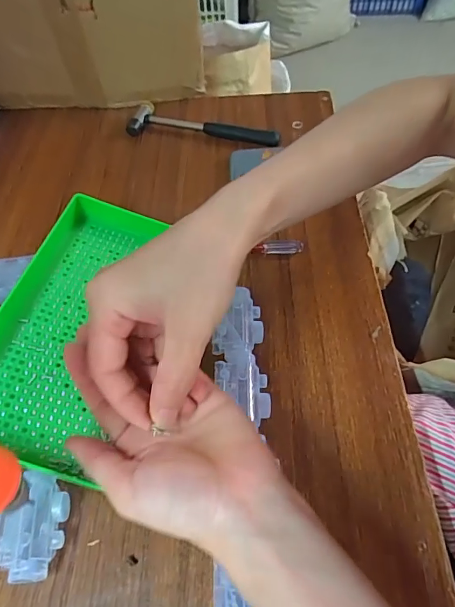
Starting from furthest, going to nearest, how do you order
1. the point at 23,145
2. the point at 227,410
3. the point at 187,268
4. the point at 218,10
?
the point at 218,10, the point at 23,145, the point at 227,410, the point at 187,268

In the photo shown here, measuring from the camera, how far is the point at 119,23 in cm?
52.6

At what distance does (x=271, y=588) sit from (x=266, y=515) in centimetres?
3.0

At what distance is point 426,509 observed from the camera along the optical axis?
0.992ft

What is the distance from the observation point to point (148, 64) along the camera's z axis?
0.574 meters

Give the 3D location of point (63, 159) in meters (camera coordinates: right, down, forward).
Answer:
(-0.208, -0.183, 0.531)

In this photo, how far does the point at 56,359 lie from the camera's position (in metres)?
0.352

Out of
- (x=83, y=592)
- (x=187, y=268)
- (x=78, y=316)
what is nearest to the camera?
(x=187, y=268)

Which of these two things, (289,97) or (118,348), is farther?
(289,97)

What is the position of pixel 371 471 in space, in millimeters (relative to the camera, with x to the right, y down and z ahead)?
(110, 128, 318)

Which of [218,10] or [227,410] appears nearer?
[227,410]

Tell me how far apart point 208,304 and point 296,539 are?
4.81 inches

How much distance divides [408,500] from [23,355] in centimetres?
32.2

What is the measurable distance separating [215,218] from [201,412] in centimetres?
11.7

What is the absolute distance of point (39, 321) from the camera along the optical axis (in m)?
0.367

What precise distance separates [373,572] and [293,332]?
0.193 metres

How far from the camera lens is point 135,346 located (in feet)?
0.829

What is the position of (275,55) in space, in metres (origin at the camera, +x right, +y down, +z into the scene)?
(0.206, -1.074, 1.809)

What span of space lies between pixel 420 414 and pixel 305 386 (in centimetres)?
16.6

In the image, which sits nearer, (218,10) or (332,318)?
(332,318)

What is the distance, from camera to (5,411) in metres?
0.325

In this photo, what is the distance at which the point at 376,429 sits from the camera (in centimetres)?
33.6

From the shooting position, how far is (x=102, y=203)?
0.410 metres
